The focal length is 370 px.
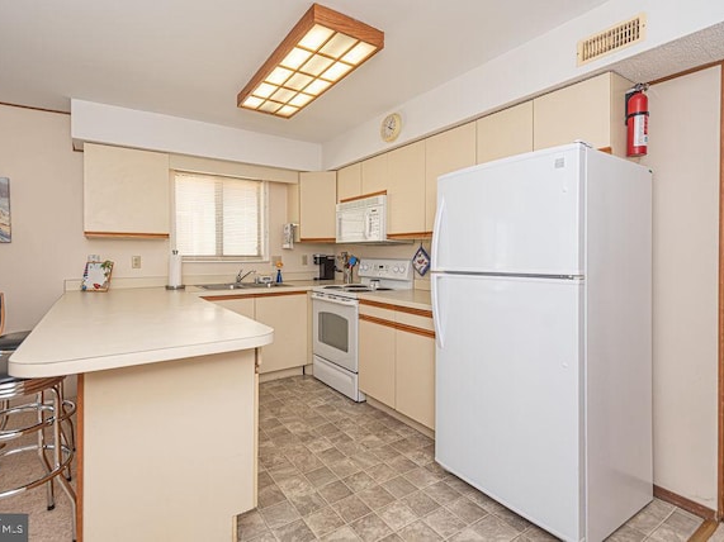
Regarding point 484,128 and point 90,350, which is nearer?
point 90,350

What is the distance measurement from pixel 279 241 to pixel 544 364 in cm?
315

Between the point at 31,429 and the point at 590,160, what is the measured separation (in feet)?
8.02

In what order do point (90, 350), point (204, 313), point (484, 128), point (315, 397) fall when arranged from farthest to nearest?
1. point (315, 397)
2. point (484, 128)
3. point (204, 313)
4. point (90, 350)

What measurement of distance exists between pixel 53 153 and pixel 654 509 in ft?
15.2

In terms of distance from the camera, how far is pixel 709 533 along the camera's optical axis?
172cm

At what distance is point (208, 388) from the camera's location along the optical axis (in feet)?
4.74

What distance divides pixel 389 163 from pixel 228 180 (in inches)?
69.4

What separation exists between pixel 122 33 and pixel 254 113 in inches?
48.1

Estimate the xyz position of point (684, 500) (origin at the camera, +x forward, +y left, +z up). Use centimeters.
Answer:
(189, -157, -112)

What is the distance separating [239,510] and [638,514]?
6.11ft

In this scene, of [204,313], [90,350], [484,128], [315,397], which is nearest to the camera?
[90,350]

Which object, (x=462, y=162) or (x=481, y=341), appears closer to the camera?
(x=481, y=341)

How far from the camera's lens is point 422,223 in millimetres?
2855

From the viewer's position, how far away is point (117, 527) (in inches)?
50.4

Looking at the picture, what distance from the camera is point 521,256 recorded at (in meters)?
1.69

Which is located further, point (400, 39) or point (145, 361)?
point (400, 39)

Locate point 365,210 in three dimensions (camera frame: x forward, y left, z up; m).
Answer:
(3.35, -0.03, 0.54)

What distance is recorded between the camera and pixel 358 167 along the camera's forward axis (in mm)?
3595

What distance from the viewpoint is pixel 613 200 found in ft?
5.46

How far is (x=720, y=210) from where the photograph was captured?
1.80 m

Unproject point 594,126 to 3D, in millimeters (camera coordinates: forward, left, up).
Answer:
(1899, -1149, 722)

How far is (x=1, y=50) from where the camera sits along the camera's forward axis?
2.07 metres
